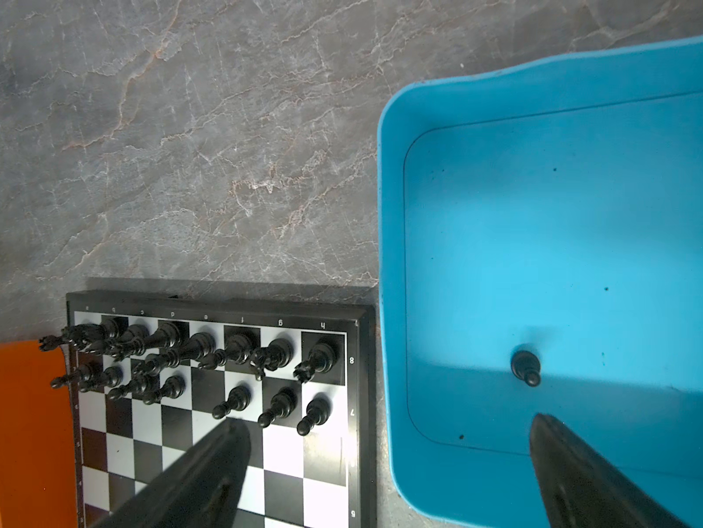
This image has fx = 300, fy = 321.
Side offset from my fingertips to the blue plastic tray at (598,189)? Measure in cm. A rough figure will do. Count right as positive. 12
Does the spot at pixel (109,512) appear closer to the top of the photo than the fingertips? no
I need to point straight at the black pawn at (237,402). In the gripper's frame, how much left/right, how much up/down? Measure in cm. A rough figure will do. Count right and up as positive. [-10, -8]
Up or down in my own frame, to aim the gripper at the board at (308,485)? down
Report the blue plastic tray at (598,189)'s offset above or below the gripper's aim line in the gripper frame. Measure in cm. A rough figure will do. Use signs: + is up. 5
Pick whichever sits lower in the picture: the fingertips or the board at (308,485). the board at (308,485)
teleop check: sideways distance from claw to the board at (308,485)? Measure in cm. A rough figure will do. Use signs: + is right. -5
